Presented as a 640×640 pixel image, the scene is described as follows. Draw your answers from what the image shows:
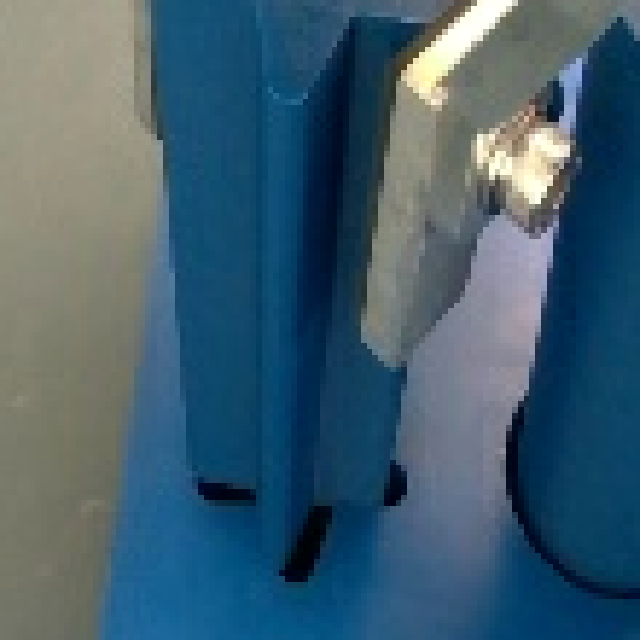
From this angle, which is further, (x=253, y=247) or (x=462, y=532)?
(x=462, y=532)

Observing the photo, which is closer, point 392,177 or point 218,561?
point 392,177

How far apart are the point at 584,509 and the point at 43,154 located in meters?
0.222

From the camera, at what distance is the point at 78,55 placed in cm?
34.8

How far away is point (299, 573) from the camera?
0.200 meters

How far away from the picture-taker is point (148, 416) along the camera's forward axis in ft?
0.711

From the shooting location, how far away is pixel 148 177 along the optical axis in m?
0.318

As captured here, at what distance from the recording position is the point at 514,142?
111 mm

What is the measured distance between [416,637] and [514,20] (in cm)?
11.6

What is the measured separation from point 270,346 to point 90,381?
0.149m

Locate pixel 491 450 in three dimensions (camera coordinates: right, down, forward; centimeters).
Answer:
(3.9, 2.3, 21.2)

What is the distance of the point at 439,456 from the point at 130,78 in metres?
0.186

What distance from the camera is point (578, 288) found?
15.8cm

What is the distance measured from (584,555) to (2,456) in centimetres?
17.3

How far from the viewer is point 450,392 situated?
0.219 m

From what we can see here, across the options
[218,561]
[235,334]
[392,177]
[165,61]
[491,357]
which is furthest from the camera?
[491,357]

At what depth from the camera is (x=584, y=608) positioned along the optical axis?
0.644ft

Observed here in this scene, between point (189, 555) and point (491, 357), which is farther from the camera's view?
point (491, 357)

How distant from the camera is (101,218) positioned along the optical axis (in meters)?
0.312

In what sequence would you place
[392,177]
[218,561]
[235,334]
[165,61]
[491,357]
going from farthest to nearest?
[491,357] → [218,561] → [235,334] → [165,61] → [392,177]

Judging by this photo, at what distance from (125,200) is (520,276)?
146 millimetres

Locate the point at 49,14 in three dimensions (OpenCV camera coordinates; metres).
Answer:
(-0.108, -0.091, 0.359)

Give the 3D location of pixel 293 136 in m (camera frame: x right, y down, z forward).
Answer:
(-0.004, -0.019, 0.125)
